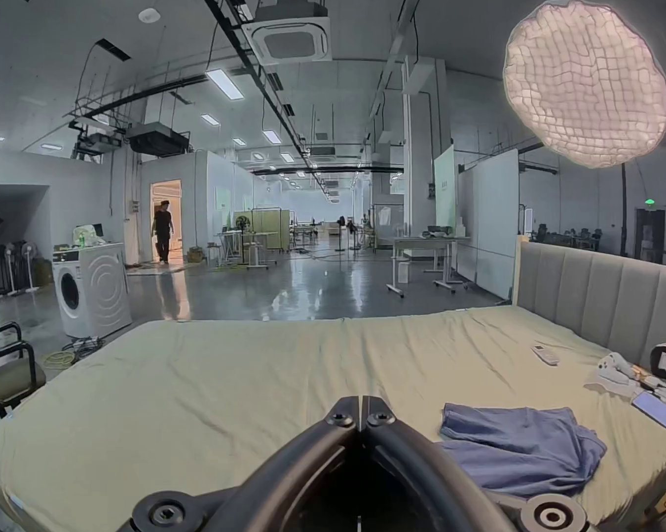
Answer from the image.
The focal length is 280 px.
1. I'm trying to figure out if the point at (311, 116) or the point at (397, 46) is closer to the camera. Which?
The point at (397, 46) is closest.
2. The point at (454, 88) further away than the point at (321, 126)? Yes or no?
No.
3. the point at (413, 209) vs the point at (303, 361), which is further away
The point at (413, 209) is the farther one.
